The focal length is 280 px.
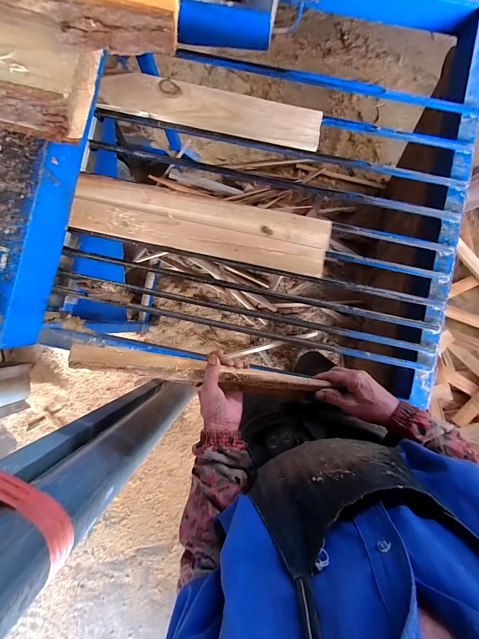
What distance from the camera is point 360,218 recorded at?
4.502 feet

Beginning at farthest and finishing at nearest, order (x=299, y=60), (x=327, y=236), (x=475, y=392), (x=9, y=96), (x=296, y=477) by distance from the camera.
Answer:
(x=299, y=60) > (x=475, y=392) > (x=327, y=236) > (x=9, y=96) > (x=296, y=477)

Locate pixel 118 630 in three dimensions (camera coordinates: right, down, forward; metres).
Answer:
(-0.617, 1.586, 1.410)

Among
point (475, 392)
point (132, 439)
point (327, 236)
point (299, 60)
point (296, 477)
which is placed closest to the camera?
point (296, 477)

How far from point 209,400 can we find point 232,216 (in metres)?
0.333

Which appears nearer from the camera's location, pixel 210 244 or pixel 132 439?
pixel 210 244

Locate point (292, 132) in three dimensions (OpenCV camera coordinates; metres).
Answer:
(0.100, -0.354, 0.523)

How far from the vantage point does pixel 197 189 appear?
1318mm

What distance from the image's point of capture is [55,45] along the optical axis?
360 millimetres

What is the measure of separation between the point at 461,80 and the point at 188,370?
79.4cm

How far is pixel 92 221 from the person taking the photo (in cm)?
51.3

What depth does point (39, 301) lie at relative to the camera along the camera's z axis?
0.451m

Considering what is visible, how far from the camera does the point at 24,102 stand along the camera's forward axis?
36.6 cm

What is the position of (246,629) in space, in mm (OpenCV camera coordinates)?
(4, 209, 186)

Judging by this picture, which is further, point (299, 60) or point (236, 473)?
point (299, 60)

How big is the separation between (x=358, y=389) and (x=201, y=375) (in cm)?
25.5

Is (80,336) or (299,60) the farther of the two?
(299,60)

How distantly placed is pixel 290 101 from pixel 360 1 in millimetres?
976

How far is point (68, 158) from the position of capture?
443mm

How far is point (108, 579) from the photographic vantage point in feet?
4.577

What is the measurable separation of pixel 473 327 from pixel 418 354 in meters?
1.205

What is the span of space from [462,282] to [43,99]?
1754mm

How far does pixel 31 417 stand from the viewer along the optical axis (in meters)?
1.372
